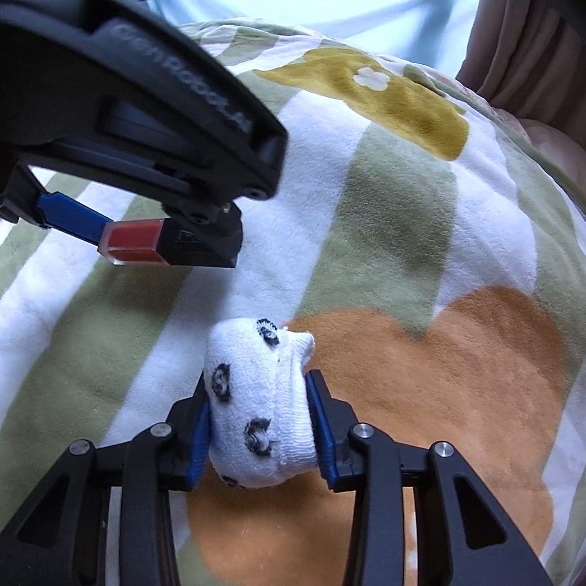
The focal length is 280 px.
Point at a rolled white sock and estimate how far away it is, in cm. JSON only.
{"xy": [259, 405], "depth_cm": 8.7}
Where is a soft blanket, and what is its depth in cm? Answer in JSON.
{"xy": [394, 203], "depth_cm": 14.2}
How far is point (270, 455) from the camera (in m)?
0.08
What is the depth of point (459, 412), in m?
0.11
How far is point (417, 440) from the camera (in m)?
0.11
